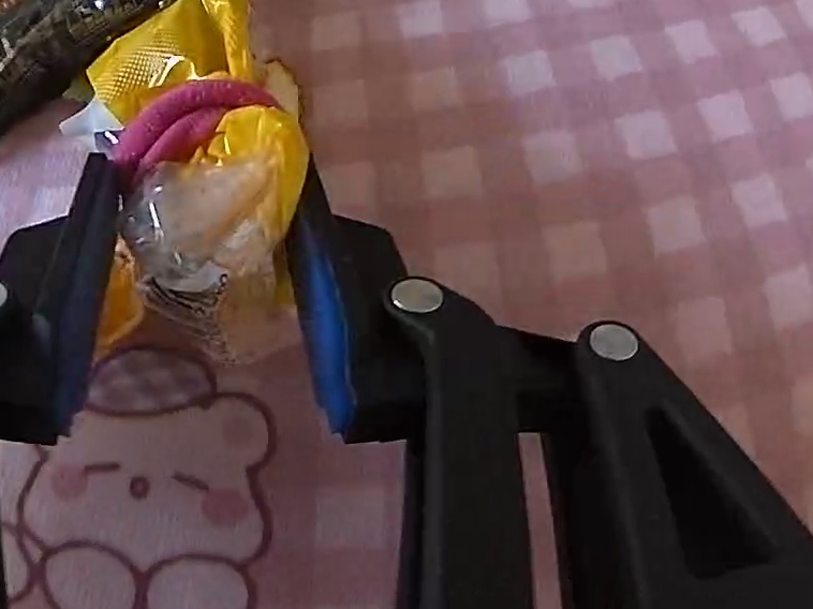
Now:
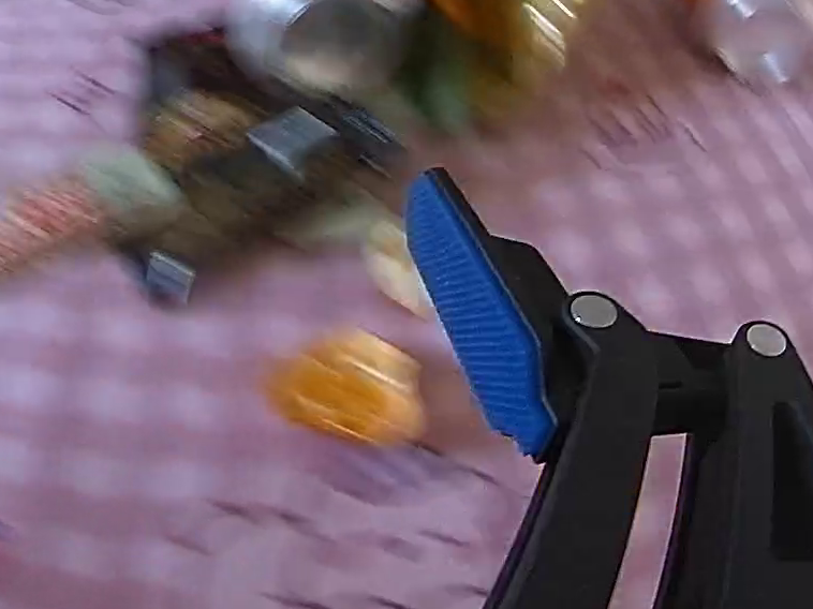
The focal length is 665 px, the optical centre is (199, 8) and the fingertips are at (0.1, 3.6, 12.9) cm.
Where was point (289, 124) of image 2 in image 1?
out of view
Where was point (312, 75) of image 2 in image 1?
out of view
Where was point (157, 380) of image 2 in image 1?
out of view
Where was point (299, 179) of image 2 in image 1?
[79, 17]
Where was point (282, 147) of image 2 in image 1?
out of view
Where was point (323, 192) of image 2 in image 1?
[110, 29]
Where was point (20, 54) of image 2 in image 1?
out of view
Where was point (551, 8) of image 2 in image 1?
out of view
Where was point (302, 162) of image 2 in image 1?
out of view
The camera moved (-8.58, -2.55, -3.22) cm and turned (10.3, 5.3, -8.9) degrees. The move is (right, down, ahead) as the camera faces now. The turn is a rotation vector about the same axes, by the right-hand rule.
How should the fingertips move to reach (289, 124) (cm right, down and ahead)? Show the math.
Same point in image 1: out of view, so can't triangulate
Depth ≈ 23.4 cm
Right of the camera = (x - centre x) * depth / focal length = (289 - 199) * 23.4 / 665 = 3.2 cm
Down from the camera = (y - centre y) * depth / focal length = (124 - 8) * 23.4 / 665 = 4.1 cm
Offset = (right, down, depth) - fingertips = (3.2, 4.1, 23.4) - (0.1, 3.6, 12.9) = (3.1, 0.5, 10.5) cm
Is that point where the fingertips would close? no
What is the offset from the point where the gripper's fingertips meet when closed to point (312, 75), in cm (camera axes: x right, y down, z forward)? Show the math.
Same point in image 1: out of view, so can't triangulate
Depth ≈ 23.6 cm
Right of the camera = (x - centre x) * depth / focal length = (312 - 199) * 23.6 / 665 = 4.0 cm
Down from the camera = (y - centre y) * depth / focal length = (75 - 8) * 23.6 / 665 = 2.4 cm
Offset = (right, down, depth) - fingertips = (4.0, 2.4, 23.6) - (0.1, 3.6, 12.9) = (3.9, -1.2, 10.7) cm
Is that point where the fingertips would close? no
